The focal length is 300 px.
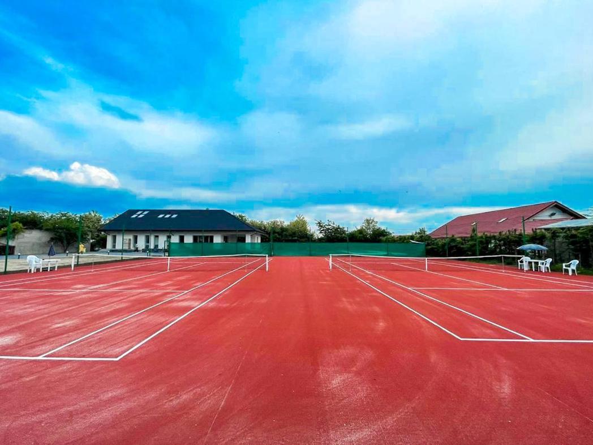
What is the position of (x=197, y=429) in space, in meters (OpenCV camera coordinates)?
(-0.89, 1.85, 2.64)

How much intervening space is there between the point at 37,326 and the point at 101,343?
2121mm

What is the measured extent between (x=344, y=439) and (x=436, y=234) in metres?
42.7

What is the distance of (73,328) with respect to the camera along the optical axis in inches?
222

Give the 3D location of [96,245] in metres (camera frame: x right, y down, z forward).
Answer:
(-26.59, 3.05, 39.41)

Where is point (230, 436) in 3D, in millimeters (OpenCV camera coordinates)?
(-574, 1864, 2580)

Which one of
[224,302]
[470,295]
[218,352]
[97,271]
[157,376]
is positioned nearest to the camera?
[157,376]

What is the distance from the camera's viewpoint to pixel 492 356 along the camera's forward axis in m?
4.31

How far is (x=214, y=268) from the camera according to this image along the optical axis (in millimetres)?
18672

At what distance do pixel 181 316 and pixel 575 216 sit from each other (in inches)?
1601

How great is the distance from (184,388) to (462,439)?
282 cm

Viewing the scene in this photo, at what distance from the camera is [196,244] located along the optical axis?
2888 centimetres

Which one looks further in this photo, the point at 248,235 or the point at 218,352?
the point at 248,235

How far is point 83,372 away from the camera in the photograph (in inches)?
149

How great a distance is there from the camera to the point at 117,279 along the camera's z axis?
12727 millimetres

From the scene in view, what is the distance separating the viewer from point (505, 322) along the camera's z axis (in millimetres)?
6125

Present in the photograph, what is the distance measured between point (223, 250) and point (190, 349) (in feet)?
84.0

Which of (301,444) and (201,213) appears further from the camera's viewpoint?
(201,213)

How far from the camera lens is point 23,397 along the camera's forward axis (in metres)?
3.21

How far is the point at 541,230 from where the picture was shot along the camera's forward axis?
2097 centimetres

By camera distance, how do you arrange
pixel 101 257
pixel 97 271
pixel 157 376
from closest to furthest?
pixel 157 376 → pixel 97 271 → pixel 101 257

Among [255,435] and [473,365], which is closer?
[255,435]

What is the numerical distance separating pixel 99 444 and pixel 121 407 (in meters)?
0.56
